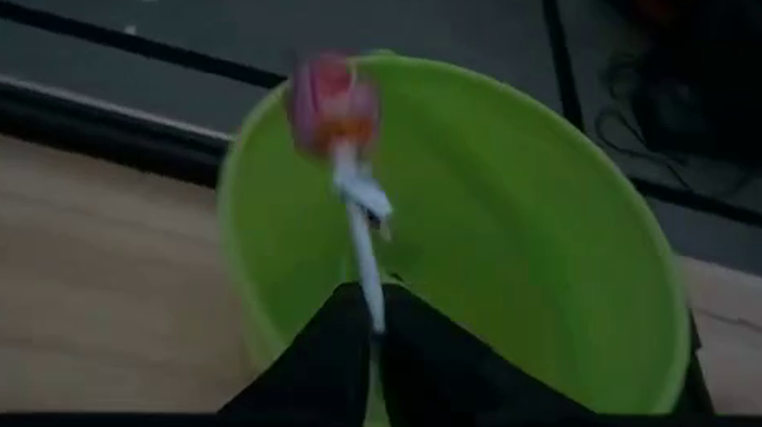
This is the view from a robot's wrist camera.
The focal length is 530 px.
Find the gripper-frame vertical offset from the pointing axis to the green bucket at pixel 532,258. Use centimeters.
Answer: 3.8 down
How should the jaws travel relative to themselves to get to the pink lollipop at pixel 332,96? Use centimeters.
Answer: 0.9 left; 4.0 up; 1.2 forward
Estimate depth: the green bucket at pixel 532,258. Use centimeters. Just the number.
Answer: 21.9
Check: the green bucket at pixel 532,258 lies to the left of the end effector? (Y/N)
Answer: N
